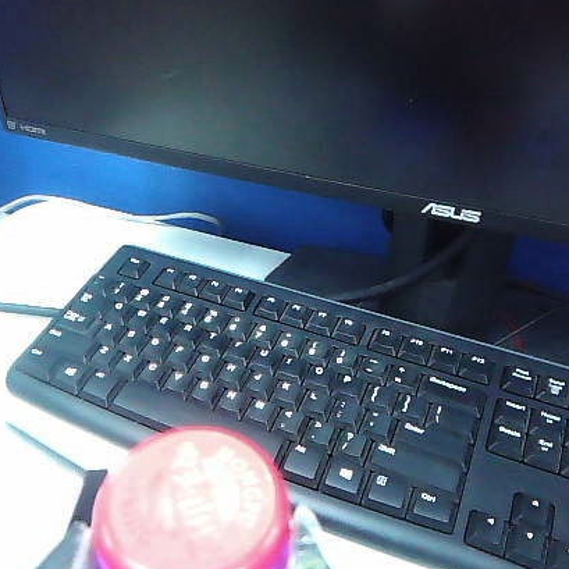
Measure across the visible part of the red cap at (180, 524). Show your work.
Actual span ~ 2.8 cm
Edges: (93, 524), (290, 524)
Span in the image = 290 - 93 = 197 px
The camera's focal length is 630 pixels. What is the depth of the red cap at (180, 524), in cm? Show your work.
Depth = focal length * actual span / span in the image = 630 * 2.8 / 197 = 9.0 cm
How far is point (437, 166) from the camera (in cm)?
33.3
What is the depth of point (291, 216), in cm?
56.1
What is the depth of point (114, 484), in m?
0.096
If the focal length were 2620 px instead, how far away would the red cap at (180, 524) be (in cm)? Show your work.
Depth = focal length * actual span / span in the image = 2620 * 2.8 / 197 = 37.2 cm
